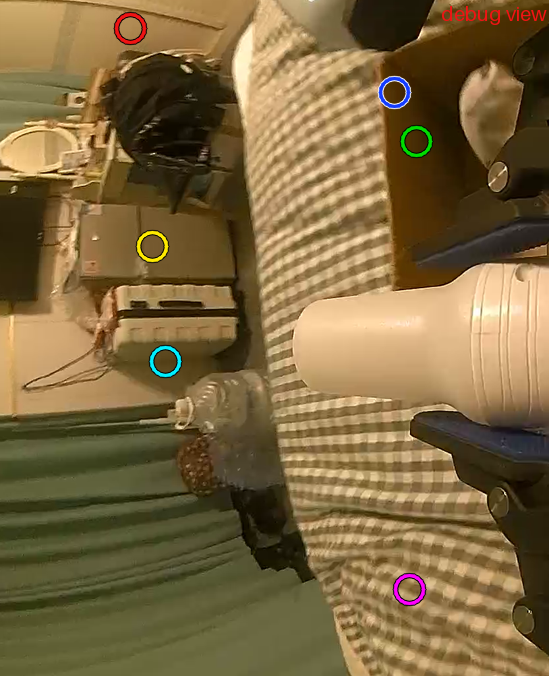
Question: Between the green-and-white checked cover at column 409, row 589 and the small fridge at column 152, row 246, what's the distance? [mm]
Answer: 1820 mm.

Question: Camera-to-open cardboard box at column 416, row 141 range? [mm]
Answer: 238 mm.

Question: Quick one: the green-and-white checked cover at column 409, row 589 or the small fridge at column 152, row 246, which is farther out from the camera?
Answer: The small fridge.

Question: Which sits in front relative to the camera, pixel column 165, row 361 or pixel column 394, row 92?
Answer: Pixel column 394, row 92.

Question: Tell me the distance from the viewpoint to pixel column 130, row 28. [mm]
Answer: 1939 mm.

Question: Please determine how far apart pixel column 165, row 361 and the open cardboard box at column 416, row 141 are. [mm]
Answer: 2008 mm.

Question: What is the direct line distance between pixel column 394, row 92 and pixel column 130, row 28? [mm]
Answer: 2713 mm.

